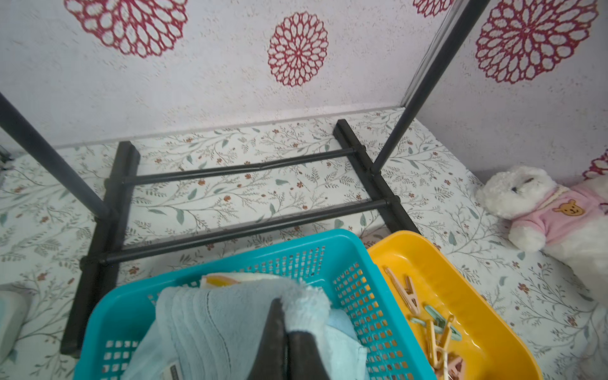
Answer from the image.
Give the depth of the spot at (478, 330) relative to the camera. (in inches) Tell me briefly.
Depth: 13.1 in.
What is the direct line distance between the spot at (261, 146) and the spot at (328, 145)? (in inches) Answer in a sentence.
My estimate is 7.4 in.
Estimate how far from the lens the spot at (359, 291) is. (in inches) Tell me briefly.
12.2 in, roughly.
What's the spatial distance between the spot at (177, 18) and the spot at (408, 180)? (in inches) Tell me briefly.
Looks like 25.2 in.
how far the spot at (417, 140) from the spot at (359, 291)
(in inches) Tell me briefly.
About 20.9 in, straight-line.
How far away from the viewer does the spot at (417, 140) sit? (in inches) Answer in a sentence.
Its depth is about 25.7 in.
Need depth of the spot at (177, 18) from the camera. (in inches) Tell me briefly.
About 17.6 in from the camera.
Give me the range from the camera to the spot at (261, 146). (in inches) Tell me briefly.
Around 22.6 in.
